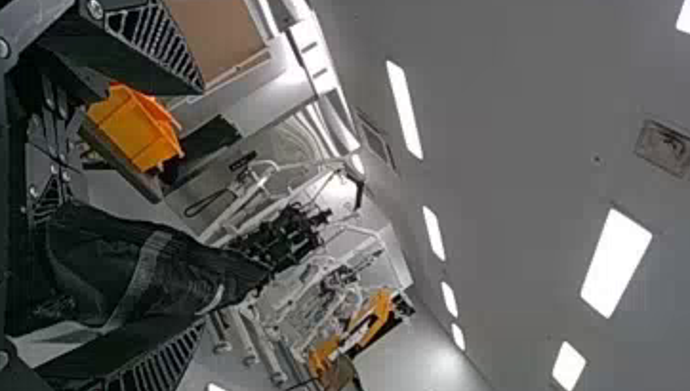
pixel [610, 231] camera distance:
2.53 meters
pixel [435, 327] to pixel [610, 231] dist:
6.20 meters
depth reading for pixel [631, 82]:
1.91 meters
depth at pixel [603, 208]:
2.57 meters
dist pixel [551, 157] to pixel [654, 216]:
0.71 meters
camera depth of pixel [641, 50]:
1.78 meters
estimated depth of pixel [654, 216]:
2.23 meters
